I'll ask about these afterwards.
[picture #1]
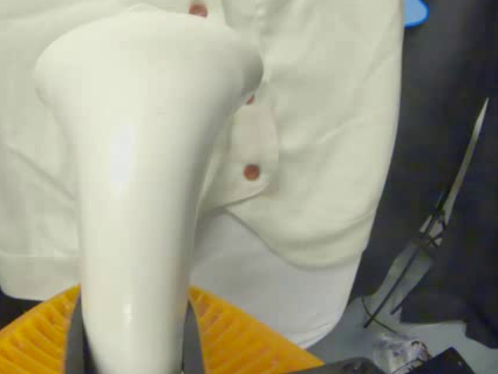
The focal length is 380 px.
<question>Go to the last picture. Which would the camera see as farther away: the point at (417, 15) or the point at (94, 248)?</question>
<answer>The point at (417, 15)</answer>
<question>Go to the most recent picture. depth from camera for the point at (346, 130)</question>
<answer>33 cm</answer>
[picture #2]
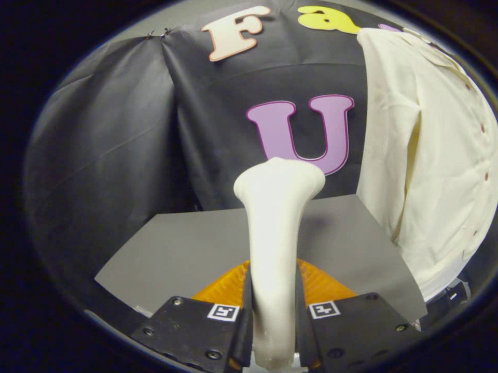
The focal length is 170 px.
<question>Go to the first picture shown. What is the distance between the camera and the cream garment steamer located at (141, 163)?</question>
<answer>11 cm</answer>
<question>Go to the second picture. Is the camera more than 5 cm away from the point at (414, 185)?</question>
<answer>Yes</answer>
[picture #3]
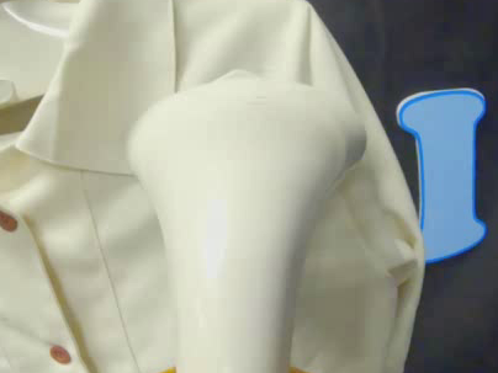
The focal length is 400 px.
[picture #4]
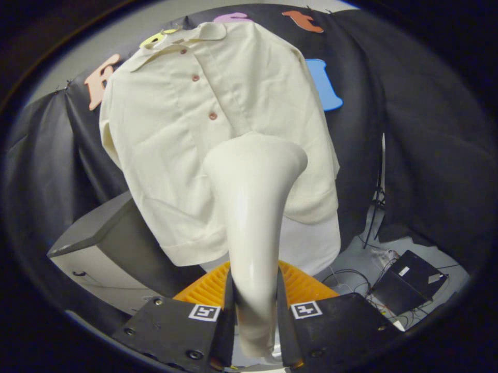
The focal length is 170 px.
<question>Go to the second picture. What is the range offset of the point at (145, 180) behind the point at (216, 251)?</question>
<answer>25 cm</answer>
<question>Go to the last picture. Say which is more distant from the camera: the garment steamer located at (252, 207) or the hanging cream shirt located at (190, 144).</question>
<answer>The hanging cream shirt</answer>
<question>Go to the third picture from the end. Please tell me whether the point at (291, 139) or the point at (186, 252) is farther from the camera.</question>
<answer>The point at (291, 139)</answer>
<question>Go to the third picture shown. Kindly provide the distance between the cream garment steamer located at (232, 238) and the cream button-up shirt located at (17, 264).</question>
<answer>16 cm</answer>
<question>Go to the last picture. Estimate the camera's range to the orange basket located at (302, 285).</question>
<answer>9 cm</answer>
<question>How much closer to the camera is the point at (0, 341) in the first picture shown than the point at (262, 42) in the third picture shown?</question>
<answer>13 cm</answer>
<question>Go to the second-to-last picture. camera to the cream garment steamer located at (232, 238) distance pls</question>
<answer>11 cm</answer>
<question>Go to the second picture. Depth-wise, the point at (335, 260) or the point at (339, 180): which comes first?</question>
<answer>The point at (335, 260)</answer>
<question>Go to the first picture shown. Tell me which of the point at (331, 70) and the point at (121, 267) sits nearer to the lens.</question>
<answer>The point at (121, 267)</answer>
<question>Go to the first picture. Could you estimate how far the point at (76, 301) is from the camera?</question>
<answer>12 cm</answer>
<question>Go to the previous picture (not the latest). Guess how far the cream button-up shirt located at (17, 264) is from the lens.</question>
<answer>20 cm</answer>
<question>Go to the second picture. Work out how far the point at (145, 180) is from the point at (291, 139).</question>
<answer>51 cm</answer>
